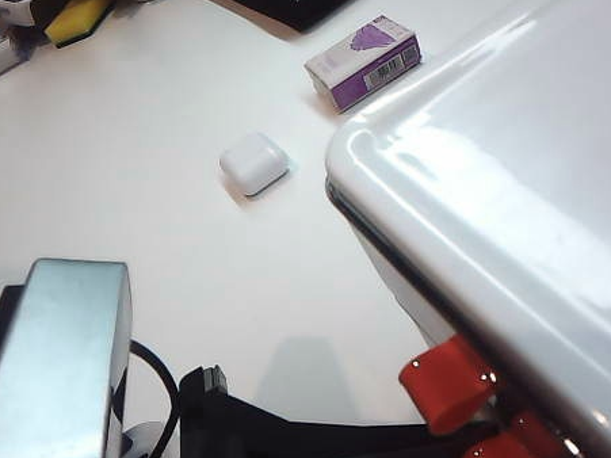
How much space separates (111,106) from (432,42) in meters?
0.357

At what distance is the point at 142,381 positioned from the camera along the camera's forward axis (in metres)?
0.361

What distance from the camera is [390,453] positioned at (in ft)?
0.570

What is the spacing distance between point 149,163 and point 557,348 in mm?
476

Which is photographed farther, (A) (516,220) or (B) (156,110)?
(B) (156,110)

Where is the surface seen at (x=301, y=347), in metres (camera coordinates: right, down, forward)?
(-0.002, 0.063, 0.330)

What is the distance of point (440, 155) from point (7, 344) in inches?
4.07

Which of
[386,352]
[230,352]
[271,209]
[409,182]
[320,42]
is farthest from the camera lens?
[320,42]

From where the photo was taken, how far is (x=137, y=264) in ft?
1.453

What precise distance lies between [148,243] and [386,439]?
0.316 m

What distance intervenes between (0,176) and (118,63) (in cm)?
19.6

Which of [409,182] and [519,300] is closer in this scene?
[519,300]

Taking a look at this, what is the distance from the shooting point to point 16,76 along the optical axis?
0.878 meters

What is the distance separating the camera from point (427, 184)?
14.3cm

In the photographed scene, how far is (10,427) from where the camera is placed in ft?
0.353

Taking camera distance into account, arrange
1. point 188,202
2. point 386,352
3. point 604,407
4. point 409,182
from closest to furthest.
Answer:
point 604,407 → point 409,182 → point 386,352 → point 188,202

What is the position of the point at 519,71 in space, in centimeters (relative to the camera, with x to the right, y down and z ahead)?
(5.3, -3.9, 15.7)

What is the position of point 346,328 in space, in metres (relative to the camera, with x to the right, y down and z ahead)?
(0.021, 0.053, 0.327)

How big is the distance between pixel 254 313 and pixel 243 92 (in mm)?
258

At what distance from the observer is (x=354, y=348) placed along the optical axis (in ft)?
1.037

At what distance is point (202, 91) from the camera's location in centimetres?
58.9

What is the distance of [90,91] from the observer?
0.714 metres

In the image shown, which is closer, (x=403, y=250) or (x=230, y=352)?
(x=403, y=250)
